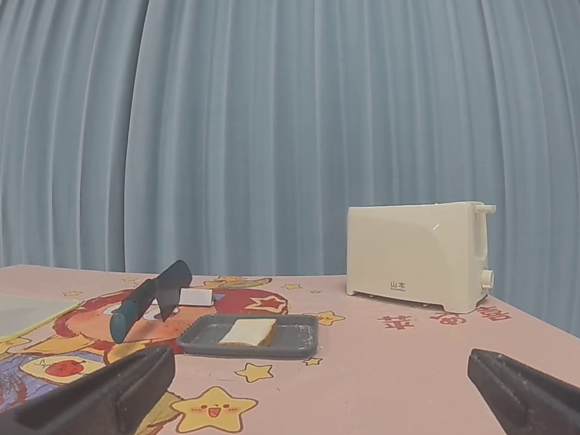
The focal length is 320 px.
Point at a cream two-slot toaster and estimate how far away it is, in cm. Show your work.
Location: (423, 254)
Opposite edges: (419, 302), (421, 205)
Span in pixels = sqrt((421 - 419)^2 + (302 - 205)^2) = 97 px
Real span: about 14.8 cm
Distance = focal length * real span / span in pixels = 320 * 14.8 / 97 = 48.8 cm
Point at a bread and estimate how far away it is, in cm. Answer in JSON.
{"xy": [249, 332], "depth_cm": 34.7}
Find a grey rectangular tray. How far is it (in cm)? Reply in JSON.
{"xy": [297, 332], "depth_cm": 37.1}
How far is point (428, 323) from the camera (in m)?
0.393
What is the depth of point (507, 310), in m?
0.409
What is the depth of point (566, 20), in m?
1.251
